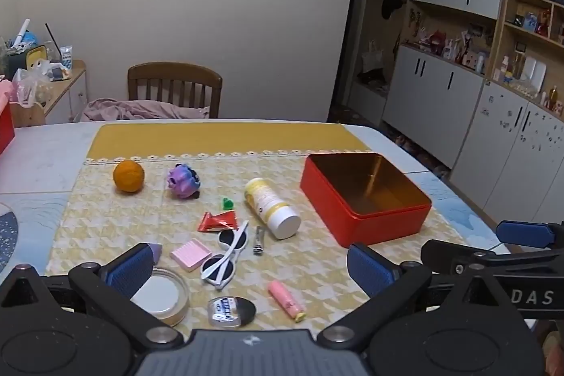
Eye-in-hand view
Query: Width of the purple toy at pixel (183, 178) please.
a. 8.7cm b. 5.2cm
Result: b
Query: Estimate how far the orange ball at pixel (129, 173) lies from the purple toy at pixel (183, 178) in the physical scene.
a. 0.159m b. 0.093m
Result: b
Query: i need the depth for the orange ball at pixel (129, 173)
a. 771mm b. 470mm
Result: b
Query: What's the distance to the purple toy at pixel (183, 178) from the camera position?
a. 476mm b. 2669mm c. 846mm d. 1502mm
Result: a
